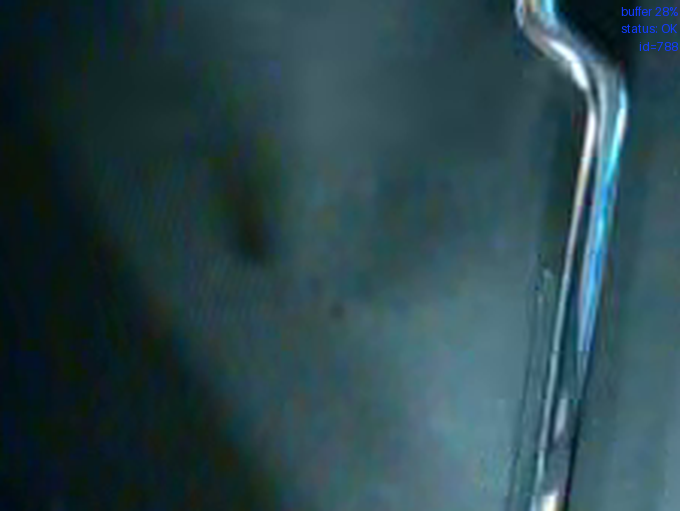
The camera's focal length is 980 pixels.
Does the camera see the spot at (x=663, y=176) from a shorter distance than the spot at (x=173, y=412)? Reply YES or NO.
YES
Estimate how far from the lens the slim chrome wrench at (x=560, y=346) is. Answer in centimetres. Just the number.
12.3
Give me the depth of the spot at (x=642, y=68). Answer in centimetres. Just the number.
11.2
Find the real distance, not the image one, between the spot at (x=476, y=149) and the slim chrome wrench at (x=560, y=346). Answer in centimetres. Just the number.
2.7
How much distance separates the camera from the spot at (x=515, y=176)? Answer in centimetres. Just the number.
11.8
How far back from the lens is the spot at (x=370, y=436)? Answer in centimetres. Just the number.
13.1
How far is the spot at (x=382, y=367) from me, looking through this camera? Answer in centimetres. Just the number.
12.8
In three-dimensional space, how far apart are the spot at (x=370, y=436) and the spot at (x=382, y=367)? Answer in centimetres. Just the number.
1.0
